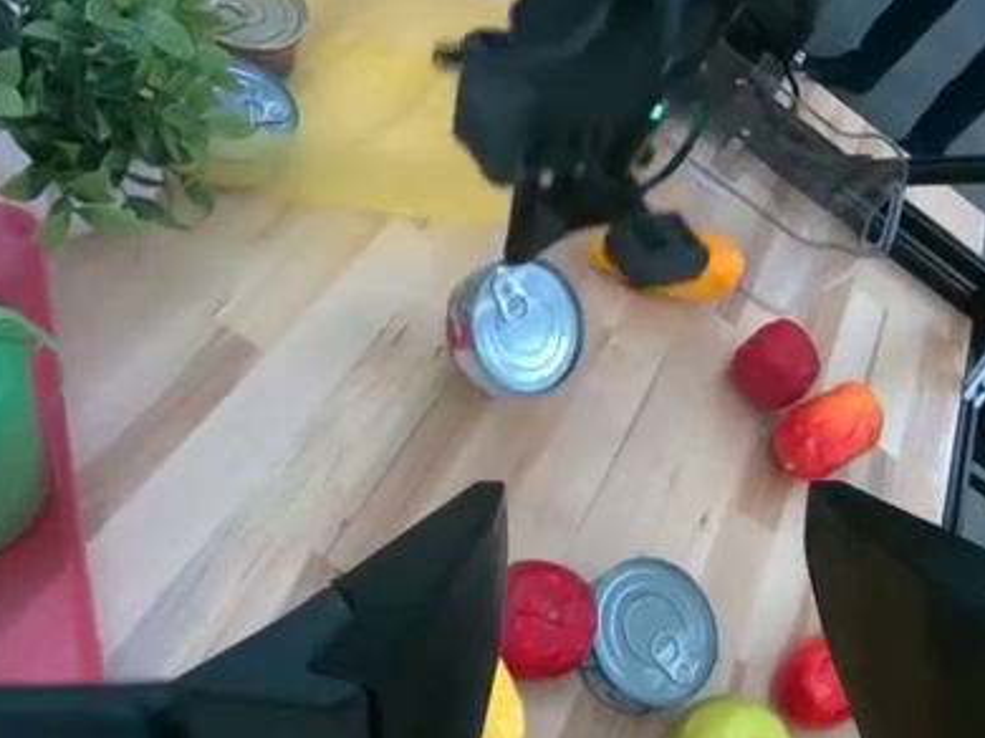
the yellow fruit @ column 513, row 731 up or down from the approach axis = down
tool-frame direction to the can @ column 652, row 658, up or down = down
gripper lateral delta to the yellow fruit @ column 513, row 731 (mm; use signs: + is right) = -51
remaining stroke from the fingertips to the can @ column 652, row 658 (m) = 0.294
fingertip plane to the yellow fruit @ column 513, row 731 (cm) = 22.6
